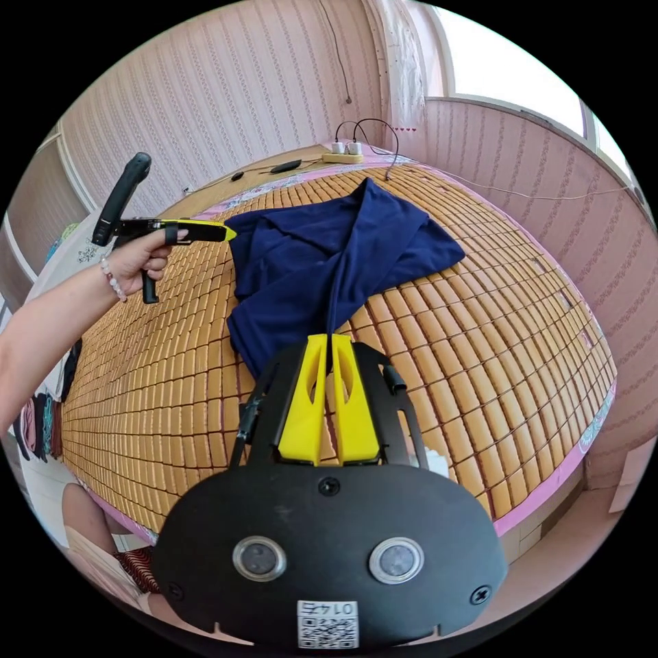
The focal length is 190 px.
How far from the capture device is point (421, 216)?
8.66 inches

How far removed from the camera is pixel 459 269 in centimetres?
21.2

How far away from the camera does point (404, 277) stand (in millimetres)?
207

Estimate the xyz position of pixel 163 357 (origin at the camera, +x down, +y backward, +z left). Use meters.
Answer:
(0.032, -0.221, 0.249)

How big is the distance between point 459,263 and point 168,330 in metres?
0.46

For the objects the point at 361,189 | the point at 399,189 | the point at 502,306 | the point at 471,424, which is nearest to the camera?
the point at 471,424

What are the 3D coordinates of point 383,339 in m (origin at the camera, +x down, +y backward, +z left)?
(0.003, -0.183, -0.051)

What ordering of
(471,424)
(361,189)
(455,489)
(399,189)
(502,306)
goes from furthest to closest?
1. (399,189)
2. (361,189)
3. (502,306)
4. (471,424)
5. (455,489)

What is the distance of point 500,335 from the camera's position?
0.16 metres

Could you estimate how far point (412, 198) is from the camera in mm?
322

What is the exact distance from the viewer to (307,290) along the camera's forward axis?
18.9cm

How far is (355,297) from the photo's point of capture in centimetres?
19.8

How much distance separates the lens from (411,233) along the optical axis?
212 mm

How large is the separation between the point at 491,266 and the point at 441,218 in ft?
0.44

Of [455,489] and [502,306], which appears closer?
[455,489]

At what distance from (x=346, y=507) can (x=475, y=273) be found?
0.921 feet

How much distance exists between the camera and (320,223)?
239mm

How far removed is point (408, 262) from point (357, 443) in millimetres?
210

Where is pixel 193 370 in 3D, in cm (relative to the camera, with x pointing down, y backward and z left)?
(4.3, -20.2, 17.1)

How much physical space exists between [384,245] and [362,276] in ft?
0.18

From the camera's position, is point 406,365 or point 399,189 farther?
point 399,189

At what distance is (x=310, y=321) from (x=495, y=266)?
27.1 centimetres

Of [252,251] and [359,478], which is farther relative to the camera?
[252,251]
